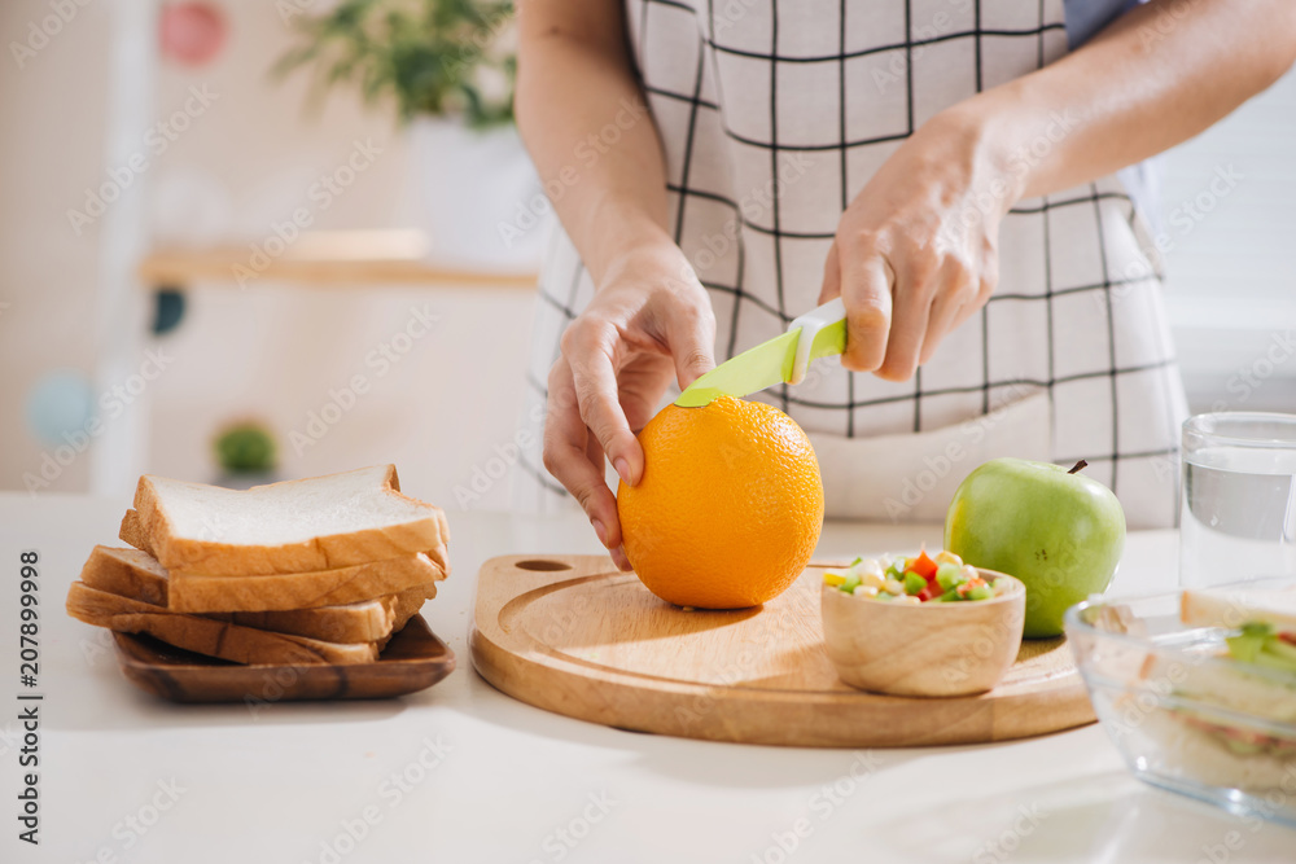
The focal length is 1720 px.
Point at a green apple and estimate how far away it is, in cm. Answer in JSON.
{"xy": [1038, 533], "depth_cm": 74.9}
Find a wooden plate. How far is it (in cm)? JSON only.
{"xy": [729, 665], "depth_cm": 70.5}
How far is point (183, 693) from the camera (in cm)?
66.3
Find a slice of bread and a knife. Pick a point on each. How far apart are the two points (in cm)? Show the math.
Slice of bread: pixel (296, 622), depth ≈ 68.6 cm
Knife: pixel (774, 358), depth ≈ 77.9 cm
Difference in the image plane ≈ 22.5 cm
Depth difference = 77.9 - 68.6 = 9.3 cm
Total distance = √(difference in the image plane² + depth difference²) = √(22.5² + 9.3²) = 24.3 cm
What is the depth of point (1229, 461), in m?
0.79
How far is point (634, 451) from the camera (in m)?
0.78
